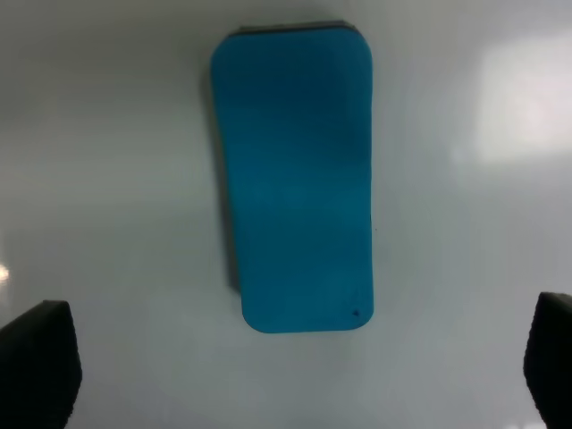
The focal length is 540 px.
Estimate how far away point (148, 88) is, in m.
0.192
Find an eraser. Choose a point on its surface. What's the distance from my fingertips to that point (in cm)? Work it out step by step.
Where the fingertips would meet: pixel (305, 356), depth ~ 12.0 cm
Eraser: pixel (294, 180), depth ~ 18.6 cm
Ahead = object depth - fingertip depth = 18.6 - 12.0 = 6.6 cm
Right of the fingertips ~ -0.1 cm
Down from the fingertips ~ -4.4 cm
Total distance = sqrt(ahead**2 + right**2 + down**2) = sqrt(6.6**2 + (-0.1)**2 + (-4.4)**2) = 7.9 cm
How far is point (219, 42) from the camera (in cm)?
18.6
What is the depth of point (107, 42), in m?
0.184
